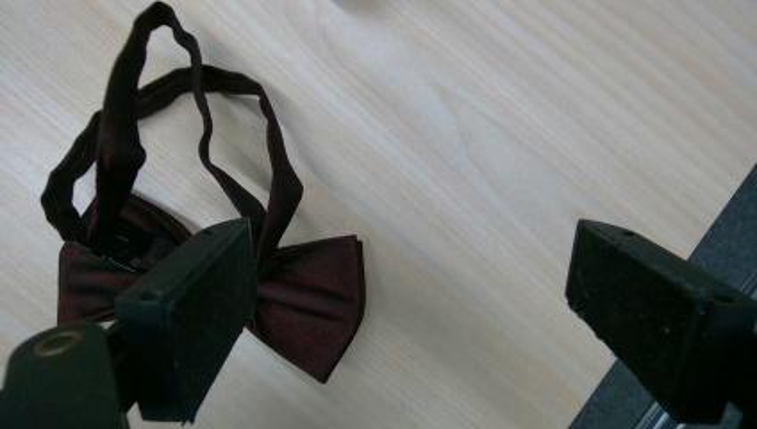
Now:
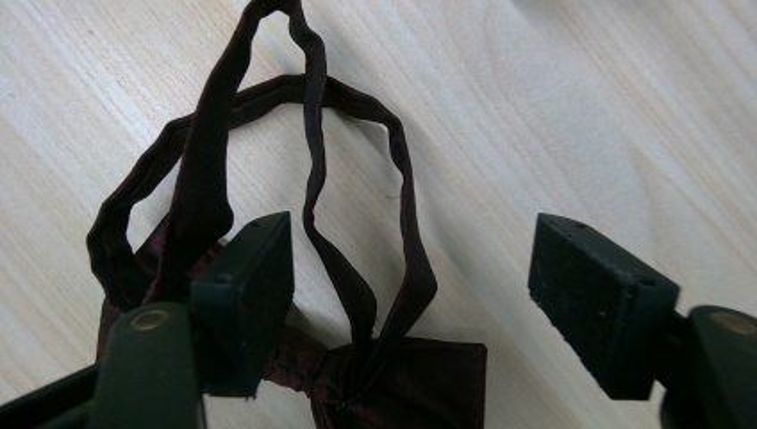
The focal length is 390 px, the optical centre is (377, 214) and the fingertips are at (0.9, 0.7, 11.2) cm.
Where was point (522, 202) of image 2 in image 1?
[367, 134]
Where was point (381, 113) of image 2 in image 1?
[249, 84]
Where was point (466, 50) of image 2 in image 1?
[308, 38]
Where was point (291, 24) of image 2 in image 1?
[174, 32]
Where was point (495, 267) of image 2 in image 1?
[356, 182]
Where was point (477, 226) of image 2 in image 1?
[338, 156]
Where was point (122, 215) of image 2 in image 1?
[67, 186]
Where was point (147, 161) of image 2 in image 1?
[82, 142]
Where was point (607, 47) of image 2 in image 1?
[402, 21]
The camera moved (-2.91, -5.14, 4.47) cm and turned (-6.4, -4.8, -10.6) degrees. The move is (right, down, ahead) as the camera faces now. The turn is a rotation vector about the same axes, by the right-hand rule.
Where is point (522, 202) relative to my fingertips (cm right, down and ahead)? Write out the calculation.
In image 1: (367, 134)
Lens distortion: small
With the camera's turn undone = (367, 134) rotated by (6.4, 4.8, 10.6) degrees = (419, 90)
Shift in y = 90 - 202 = -112 px
Pixels from centre = 90 - 214 = -124 px
Depth = (focal length * move down - pixels from centre * move ahead) / shift = (390 * (-5.14) - (-124) * 4.47) / (-112) = (-2004.6 - (-554.28)) / (-112) = -1450.32 / (-112) = 12.9 cm
Right of the camera = (x - centre x) * depth / focal length = (522 - 377) * 12.9 / 390 = 4.8 cm
Down from the camera = (y - centre y) * depth / focal length = (202 - 214) * 12.9 / 390 = -0.4 cm
From the fingertips = (right, down, depth) - fingertips = (4.8, -0.4, 12.9) - (0.9, 0.7, 11.2) = (3.9, -1.1, 1.7) cm
Is that point where the fingertips would close? no
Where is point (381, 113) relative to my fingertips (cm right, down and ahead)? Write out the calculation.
In image 1: (249, 84)
Lens distortion: small
With the camera's turn undone = (249, 84) rotated by (6.4, 4.8, 10.6) degrees = (310, 18)
Shift in y = 18 - 113 = -95 px
Pixels from centre = 18 - 214 = -196 px
Depth = (focal length * move down - pixels from centre * move ahead) / shift = (390 * (-5.14) - (-196) * 4.47) / (-95) = (-2004.6 - (-876.12)) / (-95) = -1128.48 / (-95) = 11.9 cm
Right of the camera = (x - centre x) * depth / focal length = (381 - 377) * 11.9 / 390 = 0.1 cm
Down from the camera = (y - centre y) * depth / focal length = (113 - 214) * 11.9 / 390 = -3.1 cm
From the fingertips = (right, down, depth) - fingertips = (0.1, -3.1, 11.9) - (0.9, 0.7, 11.2) = (-0.8, -3.8, 0.7) cm
Is that point where the fingertips would close? no
